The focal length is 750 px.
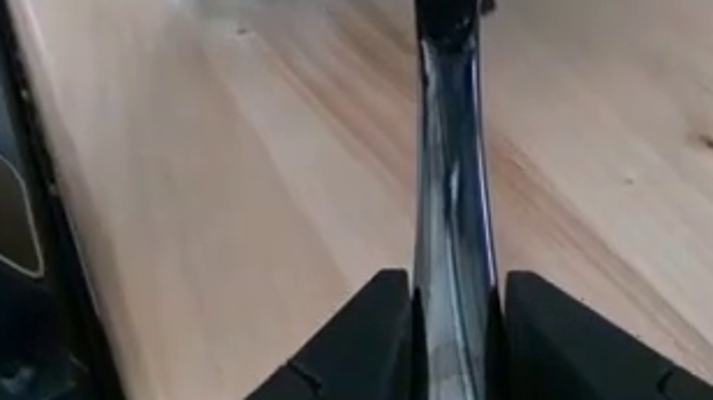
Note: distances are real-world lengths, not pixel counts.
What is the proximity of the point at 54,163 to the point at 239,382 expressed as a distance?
0.097 m

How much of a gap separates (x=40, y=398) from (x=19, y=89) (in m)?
0.119

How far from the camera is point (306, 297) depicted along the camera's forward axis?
0.156 m

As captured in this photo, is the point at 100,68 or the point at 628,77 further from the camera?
the point at 100,68

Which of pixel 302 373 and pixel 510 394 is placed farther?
pixel 510 394

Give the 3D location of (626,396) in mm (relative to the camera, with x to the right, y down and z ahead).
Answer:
(25, 18, 68)

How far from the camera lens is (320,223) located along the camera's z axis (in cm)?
16.6

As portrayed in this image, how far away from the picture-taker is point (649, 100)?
0.155 m

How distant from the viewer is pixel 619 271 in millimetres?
136

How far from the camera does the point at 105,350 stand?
0.549ft

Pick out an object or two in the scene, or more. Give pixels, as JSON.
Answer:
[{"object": "long dark utensil", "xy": [445, 112]}]

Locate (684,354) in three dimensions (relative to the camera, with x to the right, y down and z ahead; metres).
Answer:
(0.055, 0.026, 0.124)

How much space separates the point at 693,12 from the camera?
165 mm

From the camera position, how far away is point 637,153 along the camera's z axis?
0.488 ft

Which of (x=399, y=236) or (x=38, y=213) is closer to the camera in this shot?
(x=399, y=236)

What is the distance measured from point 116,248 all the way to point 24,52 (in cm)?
10.5

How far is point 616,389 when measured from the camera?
7.0cm
